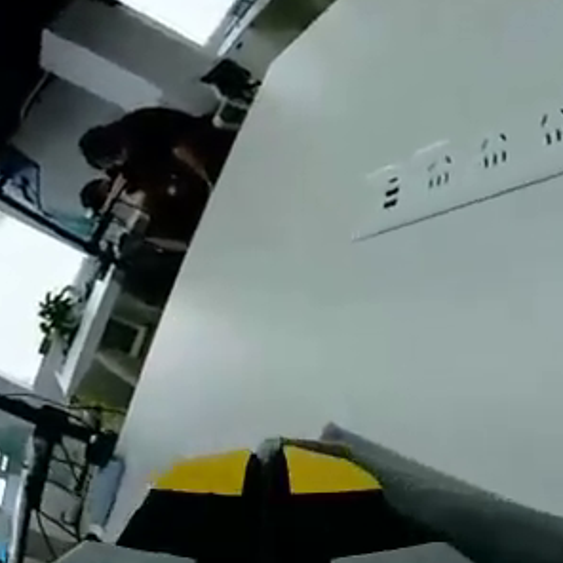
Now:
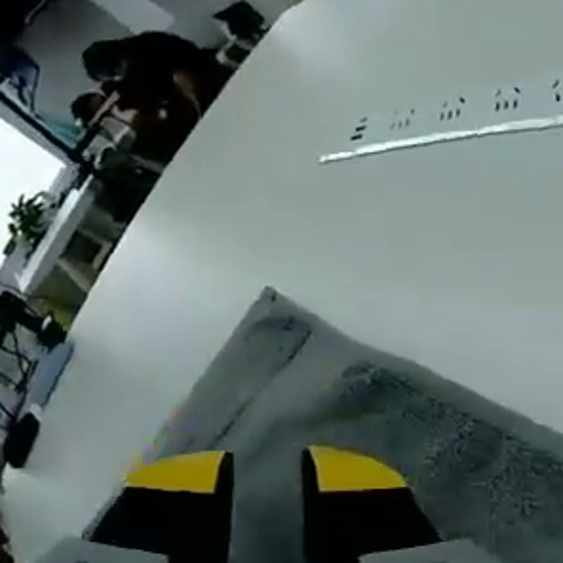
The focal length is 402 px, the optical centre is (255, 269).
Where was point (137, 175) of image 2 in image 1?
[160, 255]
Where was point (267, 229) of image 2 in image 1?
[311, 327]
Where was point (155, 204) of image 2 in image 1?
[181, 297]
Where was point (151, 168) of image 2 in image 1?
[171, 247]
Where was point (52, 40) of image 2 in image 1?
[47, 134]
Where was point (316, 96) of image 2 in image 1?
[330, 155]
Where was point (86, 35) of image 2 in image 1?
[80, 122]
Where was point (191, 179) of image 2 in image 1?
[214, 267]
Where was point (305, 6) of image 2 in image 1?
[292, 51]
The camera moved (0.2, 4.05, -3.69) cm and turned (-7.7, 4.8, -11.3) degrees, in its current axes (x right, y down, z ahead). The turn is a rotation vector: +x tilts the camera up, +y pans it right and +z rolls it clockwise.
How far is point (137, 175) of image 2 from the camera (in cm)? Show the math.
Same point in image 1: (160, 255)
Lens distortion: too large to triangulate
Depth by eye ≈ 200.5 cm
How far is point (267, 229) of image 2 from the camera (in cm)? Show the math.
Same point in image 1: (311, 327)
Lens distortion: small
Without the rotation = (311, 327) rotated by (7.7, -4.8, 11.3) degrees = (270, 279)
Shift in y = 279 − 229 = 50 px
Pixels from centre = 279 − 269 = 10 px
Depth = (focal length × move down − pixels from centre × move ahead) / shift = (402 × 4.05 − 10 × (-3.69)) / 50 = (1628.1 − (-36.9)) / 50 = 1665 / 50 = 33.3 cm
